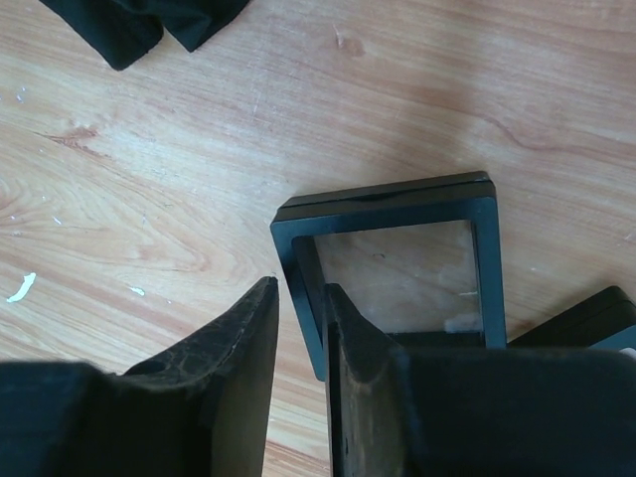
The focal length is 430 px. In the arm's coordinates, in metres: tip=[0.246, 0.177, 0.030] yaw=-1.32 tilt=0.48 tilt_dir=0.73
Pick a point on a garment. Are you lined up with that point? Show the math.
Garment: pixel (119, 25)
Going straight down, the gripper lands at: (298, 287)
Error right in the picture ≈ -0.051 m
Error up in the picture ≈ 0.083 m
Picture right, in the arm's axes = (cos(yaw), sin(yaw)) = (cos(-1.32), sin(-1.32)) = (0.248, -0.969)
Picture up, in the arm's axes = (-sin(yaw), cos(yaw)) = (0.969, 0.248)
Move = error right * picture right + error up * picture up = -0.051 * (0.248, -0.969) + 0.083 * (0.969, 0.248) = (0.068, 0.070) m
Target = tip + move = (0.246, 0.177) + (0.068, 0.070) = (0.314, 0.247) m
Length of the move = sqrt(0.068^2 + 0.070^2) = 0.098 m
Lined up (within 0.02 m)? 0.098 >= 0.02, so no
